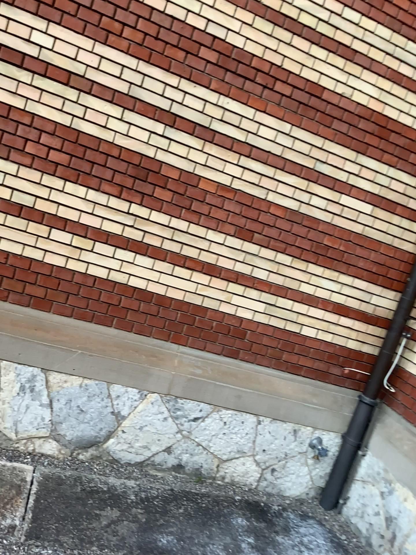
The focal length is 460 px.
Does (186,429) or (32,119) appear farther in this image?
(186,429)

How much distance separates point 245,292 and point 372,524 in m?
1.66

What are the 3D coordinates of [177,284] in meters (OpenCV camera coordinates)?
(-0.19, 0.08, 2.92)

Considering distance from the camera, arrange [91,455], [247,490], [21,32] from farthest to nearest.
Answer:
1. [247,490]
2. [91,455]
3. [21,32]

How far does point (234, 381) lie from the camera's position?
3070mm

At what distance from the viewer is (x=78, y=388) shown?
277cm

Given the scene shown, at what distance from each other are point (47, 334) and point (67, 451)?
746 millimetres

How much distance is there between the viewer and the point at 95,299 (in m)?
2.81

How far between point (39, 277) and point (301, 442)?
6.91 ft

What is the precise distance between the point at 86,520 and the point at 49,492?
0.27 meters

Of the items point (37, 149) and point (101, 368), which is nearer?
point (37, 149)

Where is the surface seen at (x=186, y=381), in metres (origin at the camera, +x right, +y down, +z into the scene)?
(-0.14, 0.71, 2.96)

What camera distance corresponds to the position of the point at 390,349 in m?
3.15

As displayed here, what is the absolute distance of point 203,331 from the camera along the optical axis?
3.02 m

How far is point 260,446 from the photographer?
3.17 metres

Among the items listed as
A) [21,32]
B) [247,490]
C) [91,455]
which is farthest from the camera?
[247,490]

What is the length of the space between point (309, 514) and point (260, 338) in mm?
1214

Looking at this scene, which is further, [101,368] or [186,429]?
[186,429]

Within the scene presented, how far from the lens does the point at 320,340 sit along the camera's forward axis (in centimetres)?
324

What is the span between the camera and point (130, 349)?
287cm

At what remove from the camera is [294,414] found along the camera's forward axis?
3189mm

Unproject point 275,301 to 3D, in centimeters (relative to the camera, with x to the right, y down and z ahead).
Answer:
(46, 20, 311)

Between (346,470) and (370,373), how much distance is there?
70 centimetres
